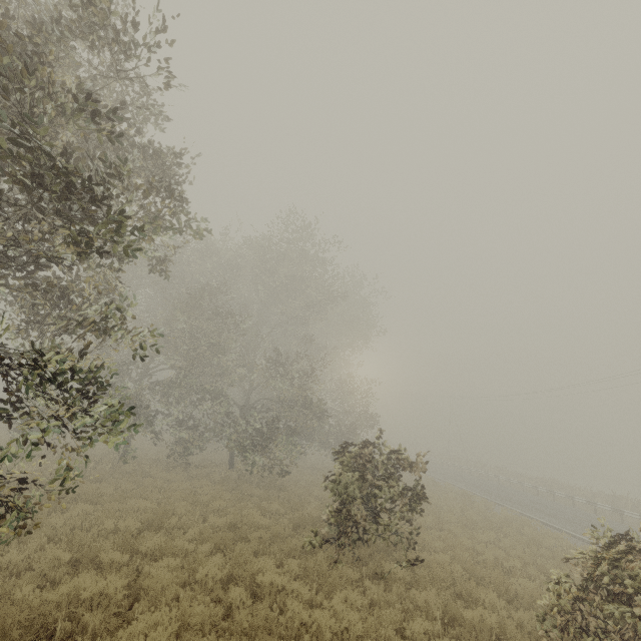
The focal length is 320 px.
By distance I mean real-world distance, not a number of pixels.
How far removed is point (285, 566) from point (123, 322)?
22.8 feet

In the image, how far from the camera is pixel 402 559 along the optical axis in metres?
9.48

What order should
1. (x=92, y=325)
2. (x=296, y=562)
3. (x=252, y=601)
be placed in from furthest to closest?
(x=296, y=562), (x=252, y=601), (x=92, y=325)

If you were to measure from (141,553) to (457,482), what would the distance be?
2979 centimetres

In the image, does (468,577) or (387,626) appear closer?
(387,626)

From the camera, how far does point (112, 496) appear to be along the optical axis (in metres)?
11.1

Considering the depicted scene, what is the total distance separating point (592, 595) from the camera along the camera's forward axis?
20.2ft

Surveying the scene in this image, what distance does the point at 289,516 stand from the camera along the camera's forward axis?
40.8ft

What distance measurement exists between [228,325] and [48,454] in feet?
37.9

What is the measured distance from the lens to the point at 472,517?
15.7m

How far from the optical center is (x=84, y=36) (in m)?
4.62

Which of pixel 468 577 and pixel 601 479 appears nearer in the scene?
pixel 468 577

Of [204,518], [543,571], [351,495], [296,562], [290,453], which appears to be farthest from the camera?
[290,453]

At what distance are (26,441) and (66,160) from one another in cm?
432

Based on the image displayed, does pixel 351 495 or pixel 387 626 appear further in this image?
pixel 351 495

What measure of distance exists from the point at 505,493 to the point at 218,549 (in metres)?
26.8

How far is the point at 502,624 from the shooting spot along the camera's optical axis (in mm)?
6582

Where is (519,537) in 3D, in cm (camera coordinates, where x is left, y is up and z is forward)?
(-859, -937, 1384)

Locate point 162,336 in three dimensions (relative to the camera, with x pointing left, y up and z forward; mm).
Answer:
(2461, -242, 5000)

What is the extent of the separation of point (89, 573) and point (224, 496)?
23.6ft

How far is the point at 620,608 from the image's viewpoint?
5.52 m
